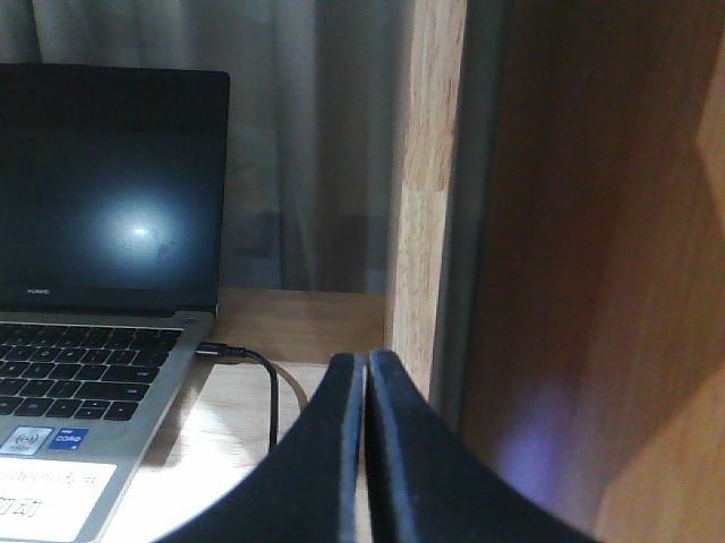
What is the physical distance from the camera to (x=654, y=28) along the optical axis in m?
0.328

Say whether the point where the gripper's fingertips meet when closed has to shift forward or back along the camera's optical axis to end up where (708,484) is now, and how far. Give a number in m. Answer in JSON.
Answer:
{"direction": "forward", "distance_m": 0.161}

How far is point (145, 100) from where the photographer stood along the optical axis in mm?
487

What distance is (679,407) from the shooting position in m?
0.297

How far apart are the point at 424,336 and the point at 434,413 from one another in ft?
0.561

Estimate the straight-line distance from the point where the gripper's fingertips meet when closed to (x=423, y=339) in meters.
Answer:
0.144

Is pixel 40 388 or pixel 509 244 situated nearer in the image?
pixel 40 388

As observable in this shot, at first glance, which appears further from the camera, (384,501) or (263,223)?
(263,223)

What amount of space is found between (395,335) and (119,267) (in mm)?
339

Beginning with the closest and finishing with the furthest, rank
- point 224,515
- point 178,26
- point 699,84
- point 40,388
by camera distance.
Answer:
point 224,515
point 699,84
point 40,388
point 178,26

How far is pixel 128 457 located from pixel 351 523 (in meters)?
0.331

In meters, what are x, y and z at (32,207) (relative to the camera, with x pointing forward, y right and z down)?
(0.501, -0.290, -0.041)

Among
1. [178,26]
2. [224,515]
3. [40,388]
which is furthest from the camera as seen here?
[178,26]

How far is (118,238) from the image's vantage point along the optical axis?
500 millimetres

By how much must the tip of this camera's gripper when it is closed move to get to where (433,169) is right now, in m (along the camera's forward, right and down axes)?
(0.110, 0.030, -0.065)

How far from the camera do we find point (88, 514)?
12.19 inches

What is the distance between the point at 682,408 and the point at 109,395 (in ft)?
1.178

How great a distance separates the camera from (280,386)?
435 mm

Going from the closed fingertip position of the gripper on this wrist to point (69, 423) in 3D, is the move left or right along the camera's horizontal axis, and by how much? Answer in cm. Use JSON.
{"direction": "left", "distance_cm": 18.9}

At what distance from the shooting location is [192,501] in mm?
331

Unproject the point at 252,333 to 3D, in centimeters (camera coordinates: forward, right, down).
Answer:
(50.2, -9.7, 7.1)

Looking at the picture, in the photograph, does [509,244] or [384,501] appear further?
[509,244]

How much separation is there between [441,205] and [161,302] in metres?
0.348

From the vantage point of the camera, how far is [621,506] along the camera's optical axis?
0.367m

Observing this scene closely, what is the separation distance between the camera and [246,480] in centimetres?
7.2

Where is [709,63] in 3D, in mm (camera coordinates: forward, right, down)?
(279, 173, -94)

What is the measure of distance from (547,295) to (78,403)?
0.373m
